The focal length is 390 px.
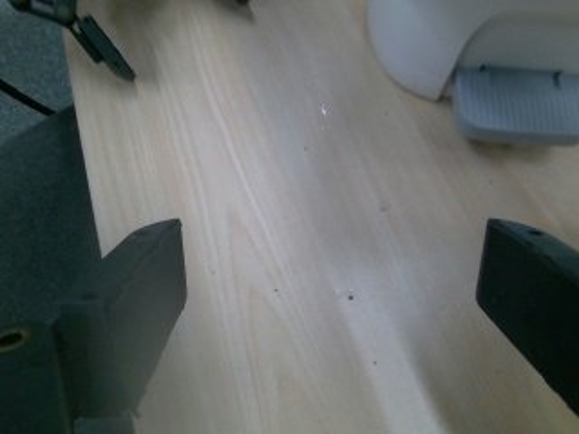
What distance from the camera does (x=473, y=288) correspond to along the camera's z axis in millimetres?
192

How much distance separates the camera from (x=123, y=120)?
0.244 meters

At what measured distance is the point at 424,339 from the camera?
18.5 cm

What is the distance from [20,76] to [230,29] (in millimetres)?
1160

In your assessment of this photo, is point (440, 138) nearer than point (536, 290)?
No

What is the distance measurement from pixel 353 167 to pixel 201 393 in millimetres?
140

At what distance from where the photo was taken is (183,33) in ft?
0.879

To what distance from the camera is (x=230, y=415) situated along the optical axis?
0.178 m

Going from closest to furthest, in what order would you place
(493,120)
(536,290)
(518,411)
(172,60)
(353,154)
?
(536,290) → (518,411) → (493,120) → (353,154) → (172,60)

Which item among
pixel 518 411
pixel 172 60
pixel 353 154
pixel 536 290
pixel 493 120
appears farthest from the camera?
pixel 172 60

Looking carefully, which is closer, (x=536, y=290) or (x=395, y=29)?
(x=536, y=290)

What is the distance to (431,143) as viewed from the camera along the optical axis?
224 millimetres

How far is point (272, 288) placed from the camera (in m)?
0.199

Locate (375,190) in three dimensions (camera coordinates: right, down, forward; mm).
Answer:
(47, -14, 215)

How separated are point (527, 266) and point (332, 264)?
0.405 ft

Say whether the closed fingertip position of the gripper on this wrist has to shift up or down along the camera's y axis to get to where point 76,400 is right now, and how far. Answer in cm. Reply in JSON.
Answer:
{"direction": "down", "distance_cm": 2.4}

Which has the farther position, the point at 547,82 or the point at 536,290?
the point at 547,82

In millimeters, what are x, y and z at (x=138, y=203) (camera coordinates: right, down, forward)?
(-85, -8, 222)

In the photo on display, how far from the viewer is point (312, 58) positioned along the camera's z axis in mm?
253

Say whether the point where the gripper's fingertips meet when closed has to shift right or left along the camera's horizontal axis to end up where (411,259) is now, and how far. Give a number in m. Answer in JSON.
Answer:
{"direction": "right", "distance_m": 0.052}

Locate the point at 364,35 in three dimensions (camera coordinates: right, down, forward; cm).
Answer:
(5.0, -12.0, 25.8)

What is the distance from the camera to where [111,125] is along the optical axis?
0.798 ft

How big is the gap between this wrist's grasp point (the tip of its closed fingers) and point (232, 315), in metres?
0.101

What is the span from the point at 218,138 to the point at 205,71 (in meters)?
0.053

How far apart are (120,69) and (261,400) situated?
0.200 m

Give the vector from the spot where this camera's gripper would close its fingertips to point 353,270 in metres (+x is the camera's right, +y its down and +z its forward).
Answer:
(0.022, 0.021, 0.087)

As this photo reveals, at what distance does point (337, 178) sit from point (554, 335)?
0.154 meters
